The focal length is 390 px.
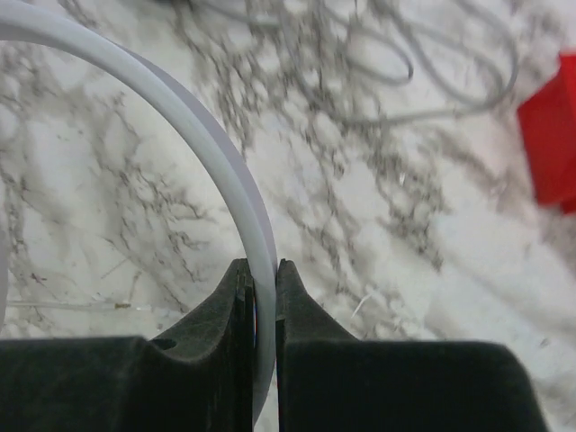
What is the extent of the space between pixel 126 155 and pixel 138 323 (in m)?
0.153

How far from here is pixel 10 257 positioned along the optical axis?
336 millimetres

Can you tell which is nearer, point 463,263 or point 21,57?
point 463,263

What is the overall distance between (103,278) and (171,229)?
0.233 ft

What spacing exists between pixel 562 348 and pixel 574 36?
0.313 m

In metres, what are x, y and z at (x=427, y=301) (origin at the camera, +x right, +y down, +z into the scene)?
(0.121, 0.074, 0.339)

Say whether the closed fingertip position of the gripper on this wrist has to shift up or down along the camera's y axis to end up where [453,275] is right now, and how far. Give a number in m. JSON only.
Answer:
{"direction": "down", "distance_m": 0.033}

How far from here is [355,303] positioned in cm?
33.7

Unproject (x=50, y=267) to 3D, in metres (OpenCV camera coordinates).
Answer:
(-0.208, 0.045, 0.335)

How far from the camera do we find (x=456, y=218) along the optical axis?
14.04 inches

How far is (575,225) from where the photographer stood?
358mm

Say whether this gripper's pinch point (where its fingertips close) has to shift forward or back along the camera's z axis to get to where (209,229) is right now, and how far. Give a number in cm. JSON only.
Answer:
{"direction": "forward", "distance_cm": 19.8}

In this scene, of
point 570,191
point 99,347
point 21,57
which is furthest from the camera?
point 21,57

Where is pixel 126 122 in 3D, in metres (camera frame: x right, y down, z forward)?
(-0.154, -0.089, 0.368)

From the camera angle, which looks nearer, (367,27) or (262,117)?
(262,117)

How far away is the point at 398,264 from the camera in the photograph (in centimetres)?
34.6

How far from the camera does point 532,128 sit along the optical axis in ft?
1.185

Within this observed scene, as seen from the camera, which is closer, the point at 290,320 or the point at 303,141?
the point at 290,320

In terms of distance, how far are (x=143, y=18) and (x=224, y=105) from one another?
13.0 centimetres

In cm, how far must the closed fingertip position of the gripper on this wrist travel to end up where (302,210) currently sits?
20.7

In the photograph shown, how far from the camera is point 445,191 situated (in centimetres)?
36.2

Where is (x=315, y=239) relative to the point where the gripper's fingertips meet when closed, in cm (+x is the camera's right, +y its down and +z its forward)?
(3.2, 0.1, 19.9)

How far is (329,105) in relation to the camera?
0.378m

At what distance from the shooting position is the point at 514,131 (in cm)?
37.8

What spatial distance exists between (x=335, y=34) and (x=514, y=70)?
7.22 inches

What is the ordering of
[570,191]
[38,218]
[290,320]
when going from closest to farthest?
[290,320] → [570,191] → [38,218]

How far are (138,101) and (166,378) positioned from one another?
38.3 centimetres
